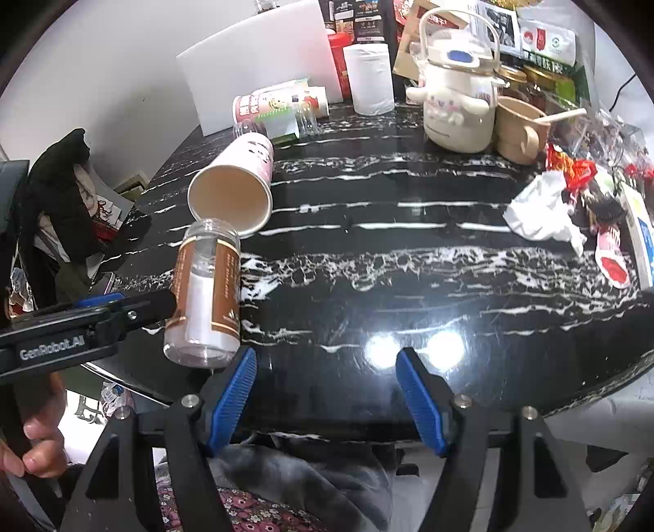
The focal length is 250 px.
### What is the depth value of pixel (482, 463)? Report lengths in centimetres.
Approx. 4.4 centimetres.

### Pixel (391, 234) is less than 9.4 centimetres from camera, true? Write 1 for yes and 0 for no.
0

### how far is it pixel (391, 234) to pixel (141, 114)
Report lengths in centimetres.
Approx. 101.5 centimetres.

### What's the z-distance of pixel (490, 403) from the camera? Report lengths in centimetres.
Approx. 13.4 centimetres.

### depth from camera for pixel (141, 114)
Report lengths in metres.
Approx. 0.585 metres.

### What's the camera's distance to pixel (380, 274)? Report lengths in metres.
Approx. 0.205 metres.

